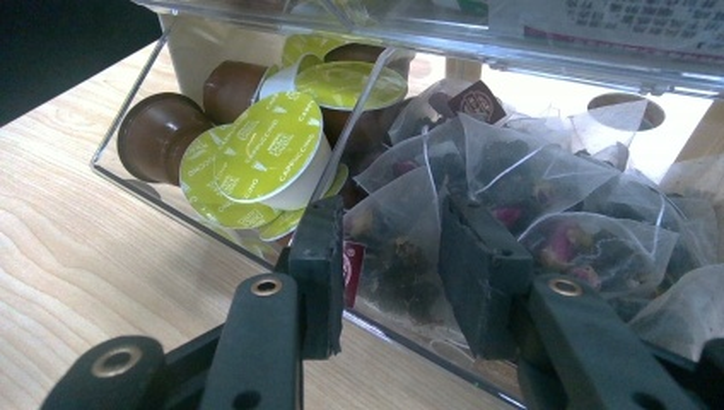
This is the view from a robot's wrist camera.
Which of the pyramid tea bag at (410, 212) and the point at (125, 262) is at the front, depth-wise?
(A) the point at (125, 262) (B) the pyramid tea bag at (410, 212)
B
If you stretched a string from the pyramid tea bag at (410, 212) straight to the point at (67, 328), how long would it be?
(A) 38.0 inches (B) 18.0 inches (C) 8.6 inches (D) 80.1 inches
C
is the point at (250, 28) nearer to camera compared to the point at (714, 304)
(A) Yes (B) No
B
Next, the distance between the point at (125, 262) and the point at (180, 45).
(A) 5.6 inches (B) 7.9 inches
A
